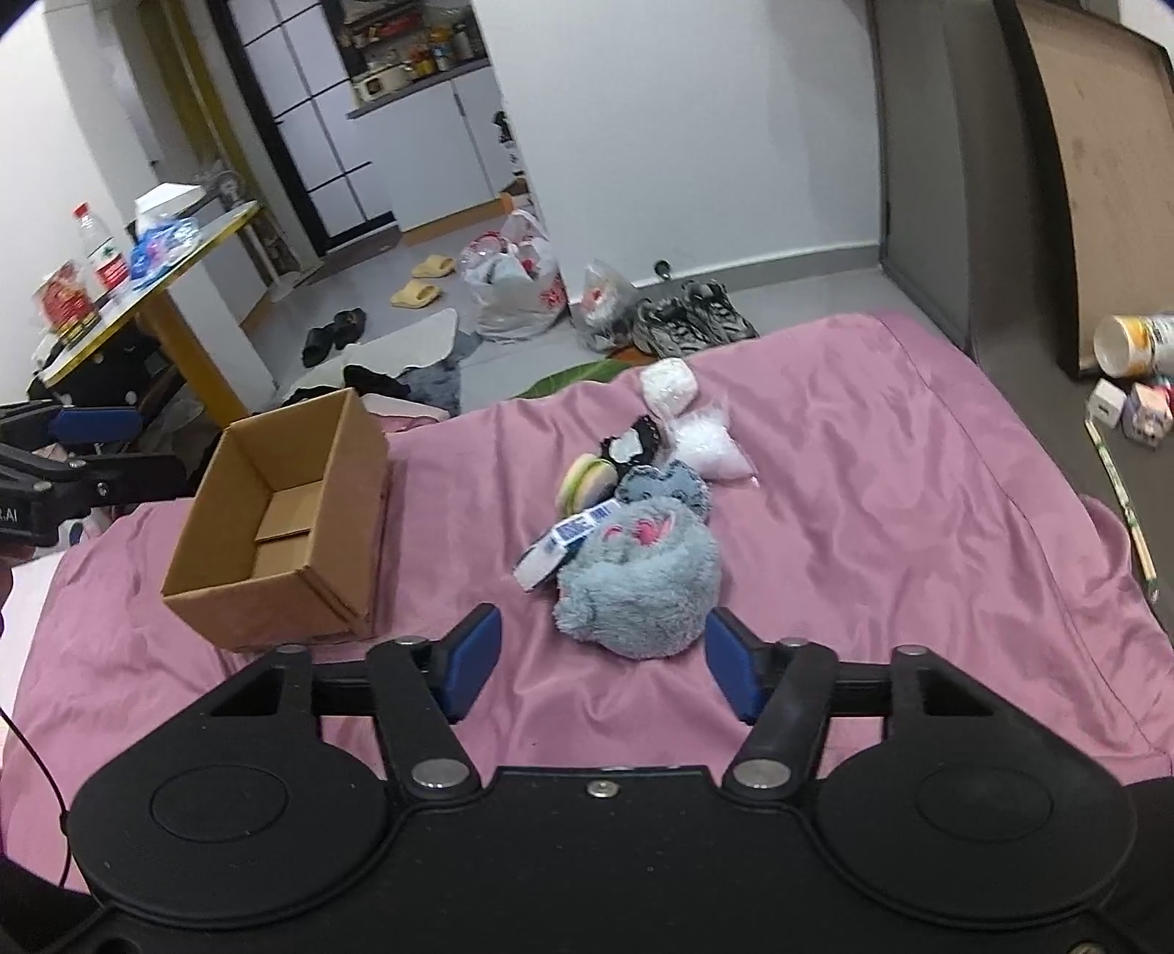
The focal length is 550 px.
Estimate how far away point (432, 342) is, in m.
1.595
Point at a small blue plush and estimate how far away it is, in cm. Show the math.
Location: (637, 591)
Edge pixels: (597, 642), (698, 519)
Size in pixels = √((698 − 597)² + (642 − 519)²) = 159 px
True size ≈ 9.3 cm
Distance from the camera = focal length × true size ÷ size in pixels = 550 × 9.3 ÷ 159 = 32.2 cm
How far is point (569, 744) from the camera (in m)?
0.289
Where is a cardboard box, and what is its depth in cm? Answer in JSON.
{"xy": [275, 558], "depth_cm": 44.8}
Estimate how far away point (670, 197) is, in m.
1.234
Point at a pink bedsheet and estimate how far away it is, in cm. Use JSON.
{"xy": [902, 511], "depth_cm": 32.7}
